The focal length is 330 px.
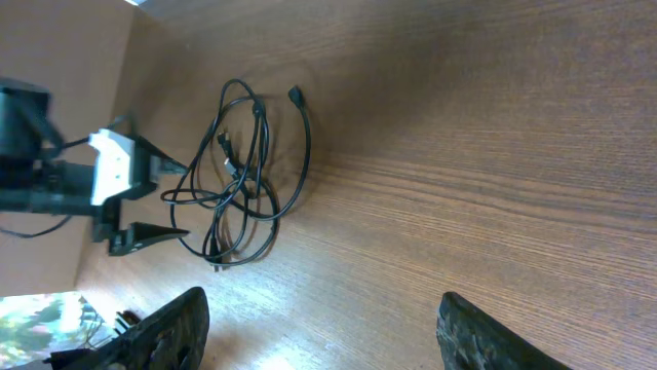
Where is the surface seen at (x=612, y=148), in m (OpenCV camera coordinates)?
(0.211, -0.027, 0.243)

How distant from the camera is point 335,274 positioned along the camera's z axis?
0.378 m

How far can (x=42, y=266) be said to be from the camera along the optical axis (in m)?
0.855

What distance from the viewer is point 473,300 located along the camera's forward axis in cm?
28.5

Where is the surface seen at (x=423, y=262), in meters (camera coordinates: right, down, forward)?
(0.093, 0.074, 0.317)

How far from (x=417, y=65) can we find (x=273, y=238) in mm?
277

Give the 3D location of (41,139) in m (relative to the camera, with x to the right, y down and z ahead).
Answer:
(-0.273, -0.044, 0.317)

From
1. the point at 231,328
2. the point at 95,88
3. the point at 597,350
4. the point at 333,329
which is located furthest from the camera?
the point at 95,88

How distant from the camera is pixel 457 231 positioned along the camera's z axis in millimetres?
302

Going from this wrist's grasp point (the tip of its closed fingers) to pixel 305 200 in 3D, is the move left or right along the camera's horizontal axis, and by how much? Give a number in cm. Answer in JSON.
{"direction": "left", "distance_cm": 2.5}

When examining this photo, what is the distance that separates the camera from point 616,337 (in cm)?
22.6

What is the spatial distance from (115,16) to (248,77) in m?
0.644

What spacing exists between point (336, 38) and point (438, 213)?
0.265 metres

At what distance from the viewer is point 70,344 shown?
2.221 meters

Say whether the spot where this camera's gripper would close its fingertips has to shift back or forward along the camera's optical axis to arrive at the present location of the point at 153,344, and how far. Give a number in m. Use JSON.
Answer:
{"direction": "back", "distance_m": 0.030}

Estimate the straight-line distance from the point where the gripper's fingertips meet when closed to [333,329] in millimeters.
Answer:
301

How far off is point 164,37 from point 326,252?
69.2 centimetres

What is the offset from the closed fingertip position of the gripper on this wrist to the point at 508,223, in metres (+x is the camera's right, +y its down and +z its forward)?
(0.153, -0.002, 0.182)

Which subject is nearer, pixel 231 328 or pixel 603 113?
pixel 603 113

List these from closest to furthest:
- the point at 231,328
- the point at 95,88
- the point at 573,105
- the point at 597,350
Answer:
the point at 597,350 → the point at 573,105 → the point at 231,328 → the point at 95,88

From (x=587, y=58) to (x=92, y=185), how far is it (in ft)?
1.564

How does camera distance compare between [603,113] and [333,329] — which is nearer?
[603,113]

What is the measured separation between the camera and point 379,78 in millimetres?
382

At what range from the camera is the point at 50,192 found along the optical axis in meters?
0.336

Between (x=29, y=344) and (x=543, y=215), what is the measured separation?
288.5 centimetres

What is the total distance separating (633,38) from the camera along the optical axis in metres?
0.245

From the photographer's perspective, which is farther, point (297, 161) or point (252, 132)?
point (252, 132)
